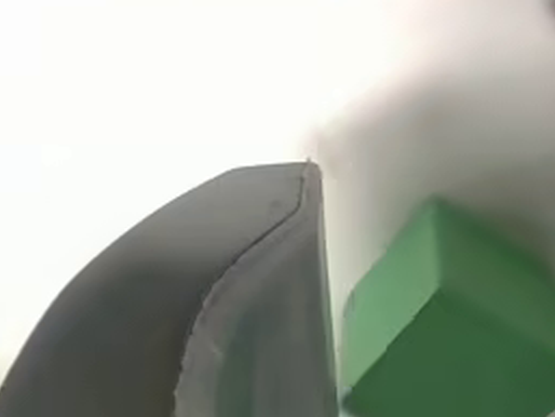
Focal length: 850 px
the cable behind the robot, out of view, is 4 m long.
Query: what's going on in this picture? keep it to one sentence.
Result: a grey gripper finger is next to a green block on a bright, whitish surface.
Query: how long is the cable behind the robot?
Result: it's 4 m long.
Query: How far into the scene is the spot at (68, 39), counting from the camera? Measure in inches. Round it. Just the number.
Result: 8
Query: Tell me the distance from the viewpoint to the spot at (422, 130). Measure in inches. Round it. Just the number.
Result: 8
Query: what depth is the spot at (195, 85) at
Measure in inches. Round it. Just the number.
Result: 8
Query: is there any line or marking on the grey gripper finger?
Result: yes, a thin dark curved line runs down it from near the tip.
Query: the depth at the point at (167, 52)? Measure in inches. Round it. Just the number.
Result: 8
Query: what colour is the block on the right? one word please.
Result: green
